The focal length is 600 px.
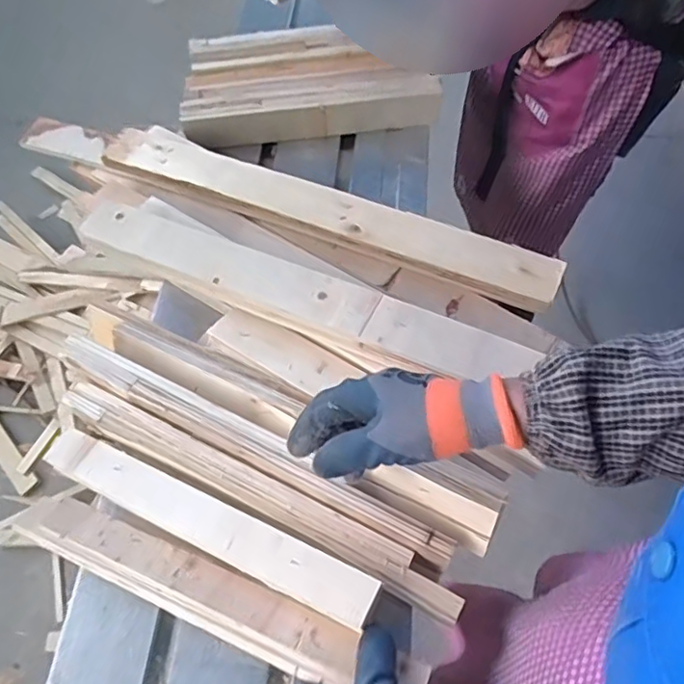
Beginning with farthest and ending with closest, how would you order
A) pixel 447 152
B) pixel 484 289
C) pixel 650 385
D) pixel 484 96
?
pixel 447 152, pixel 484 96, pixel 484 289, pixel 650 385

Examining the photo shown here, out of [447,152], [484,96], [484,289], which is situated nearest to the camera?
[484,289]

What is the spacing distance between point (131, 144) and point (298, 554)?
54.0 cm

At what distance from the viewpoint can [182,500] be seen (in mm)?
529

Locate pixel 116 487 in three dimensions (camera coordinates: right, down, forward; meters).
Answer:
(-0.205, 0.133, 0.547)

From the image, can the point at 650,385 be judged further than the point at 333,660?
No

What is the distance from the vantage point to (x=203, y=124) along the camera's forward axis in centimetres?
79.2

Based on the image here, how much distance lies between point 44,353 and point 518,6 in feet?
4.010

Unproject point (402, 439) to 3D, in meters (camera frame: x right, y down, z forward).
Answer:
(0.041, 0.066, 0.407)

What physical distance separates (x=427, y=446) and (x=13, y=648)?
126.0 cm

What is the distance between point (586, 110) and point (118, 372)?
0.678 m

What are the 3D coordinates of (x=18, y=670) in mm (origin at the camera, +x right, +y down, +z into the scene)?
(-660, 670, 1229)

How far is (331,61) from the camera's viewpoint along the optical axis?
33.00 inches

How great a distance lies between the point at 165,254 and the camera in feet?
2.037

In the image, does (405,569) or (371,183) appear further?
(371,183)

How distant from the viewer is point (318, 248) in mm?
696

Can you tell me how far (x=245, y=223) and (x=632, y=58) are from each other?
0.534 meters

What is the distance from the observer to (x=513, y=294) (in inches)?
25.02

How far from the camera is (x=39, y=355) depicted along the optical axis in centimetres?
142.4

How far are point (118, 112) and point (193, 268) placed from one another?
5.540 ft

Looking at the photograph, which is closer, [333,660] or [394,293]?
[333,660]

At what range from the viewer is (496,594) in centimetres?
59.9

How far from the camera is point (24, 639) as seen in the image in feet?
4.123
